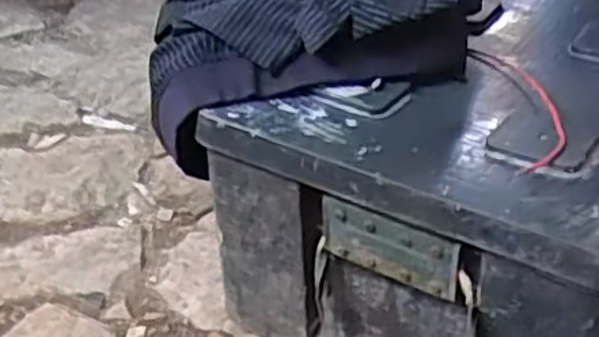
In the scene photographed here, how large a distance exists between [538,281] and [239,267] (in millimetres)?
277

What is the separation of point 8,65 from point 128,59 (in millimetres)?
165

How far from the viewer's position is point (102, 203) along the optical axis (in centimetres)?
96.4

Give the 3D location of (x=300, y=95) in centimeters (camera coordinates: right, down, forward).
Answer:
(0.1, -5.6, 64.9)

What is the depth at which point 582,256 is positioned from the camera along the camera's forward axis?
1.636 ft

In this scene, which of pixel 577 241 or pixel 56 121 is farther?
pixel 56 121

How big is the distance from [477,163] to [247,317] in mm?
279

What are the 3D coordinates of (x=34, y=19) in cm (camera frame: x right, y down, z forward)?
(-41.4, -23.5, 136.9)

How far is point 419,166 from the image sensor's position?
57.6cm

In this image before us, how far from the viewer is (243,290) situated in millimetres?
733

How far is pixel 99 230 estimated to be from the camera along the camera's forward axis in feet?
3.025

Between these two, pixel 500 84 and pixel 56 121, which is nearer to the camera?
pixel 500 84

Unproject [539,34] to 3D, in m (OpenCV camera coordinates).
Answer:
(0.214, -0.119, 0.728)

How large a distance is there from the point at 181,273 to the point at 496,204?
40.9 cm

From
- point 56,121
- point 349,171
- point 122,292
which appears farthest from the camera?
point 56,121

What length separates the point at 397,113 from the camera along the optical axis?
0.643 m

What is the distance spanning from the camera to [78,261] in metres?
0.869

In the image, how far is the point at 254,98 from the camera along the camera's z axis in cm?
64.9

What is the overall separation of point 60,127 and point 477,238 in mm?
710

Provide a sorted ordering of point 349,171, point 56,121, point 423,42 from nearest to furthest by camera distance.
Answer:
point 349,171
point 423,42
point 56,121

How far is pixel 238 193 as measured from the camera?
666 millimetres

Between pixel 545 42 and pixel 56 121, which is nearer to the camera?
pixel 545 42

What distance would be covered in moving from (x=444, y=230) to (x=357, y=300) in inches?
5.88
